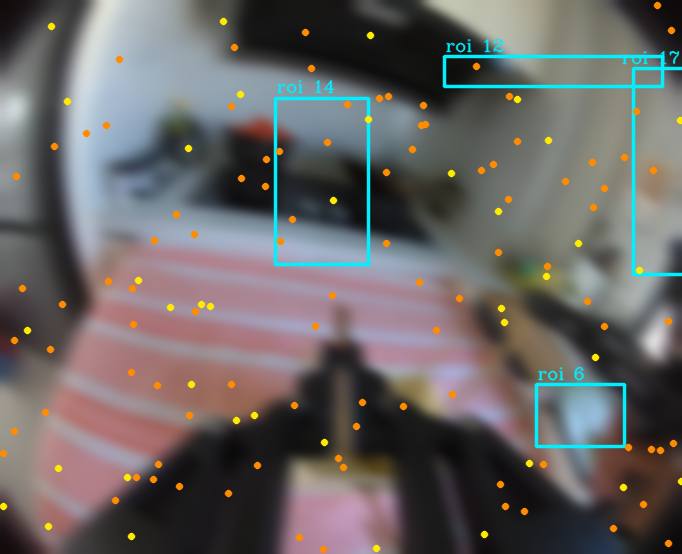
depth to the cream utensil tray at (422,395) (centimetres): 27.9
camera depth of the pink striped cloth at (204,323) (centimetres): 39.3
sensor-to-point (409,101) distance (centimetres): 84.5
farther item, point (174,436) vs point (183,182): point (183,182)
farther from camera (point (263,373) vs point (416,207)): point (416,207)
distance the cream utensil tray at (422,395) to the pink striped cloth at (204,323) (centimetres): 34.6
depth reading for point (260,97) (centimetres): 81.0
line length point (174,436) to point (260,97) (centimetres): 107.8
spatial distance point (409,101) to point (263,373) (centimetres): 105.7
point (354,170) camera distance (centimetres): 76.4
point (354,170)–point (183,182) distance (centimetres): 53.5
